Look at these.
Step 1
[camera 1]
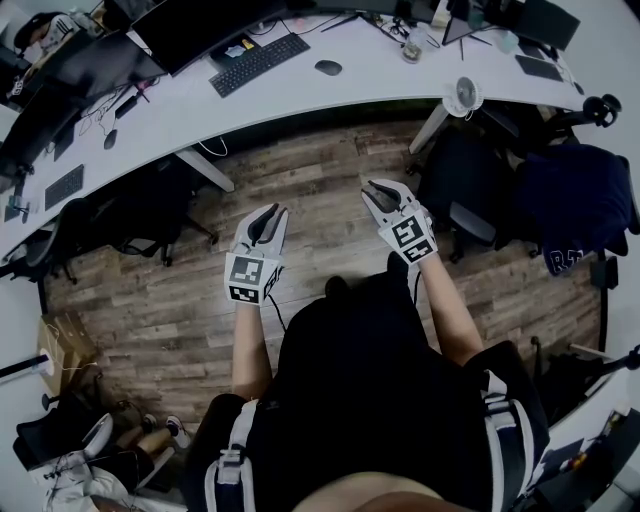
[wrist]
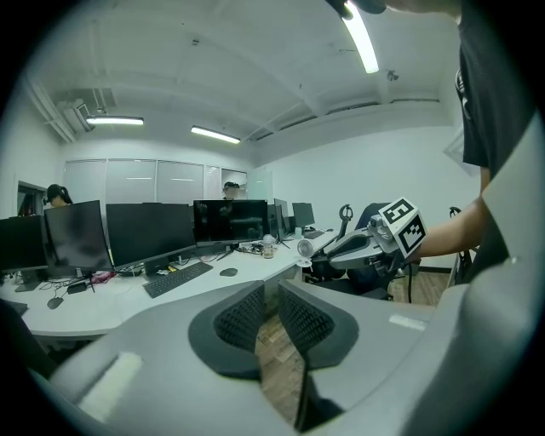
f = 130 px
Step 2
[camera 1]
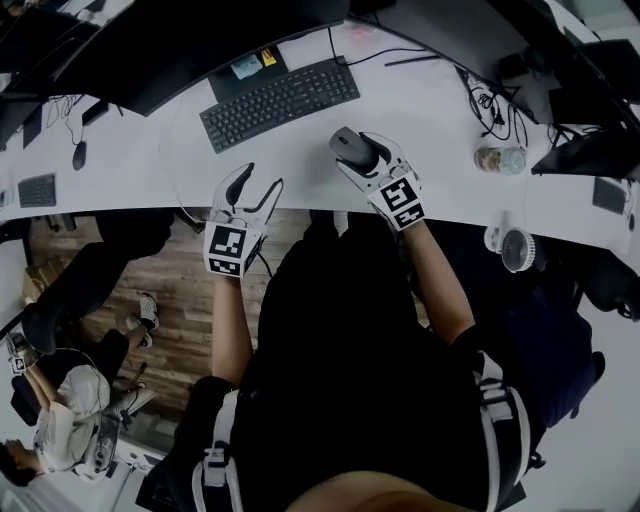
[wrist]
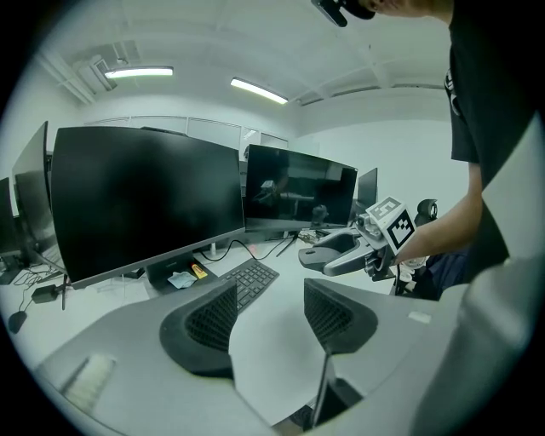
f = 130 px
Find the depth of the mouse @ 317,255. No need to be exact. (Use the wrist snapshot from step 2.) approximately 23 cm
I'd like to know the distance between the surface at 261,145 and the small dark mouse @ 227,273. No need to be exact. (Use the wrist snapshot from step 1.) approximately 442 cm
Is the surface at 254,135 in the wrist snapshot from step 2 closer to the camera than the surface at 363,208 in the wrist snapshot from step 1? no
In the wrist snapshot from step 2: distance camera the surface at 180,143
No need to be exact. approximately 27 cm
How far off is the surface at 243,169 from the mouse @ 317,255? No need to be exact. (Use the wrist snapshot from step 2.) approximately 44 cm
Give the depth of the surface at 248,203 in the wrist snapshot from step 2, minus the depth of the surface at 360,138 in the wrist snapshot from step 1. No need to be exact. -176 cm
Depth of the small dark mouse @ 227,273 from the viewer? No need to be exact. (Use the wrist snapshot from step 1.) approximately 71 cm
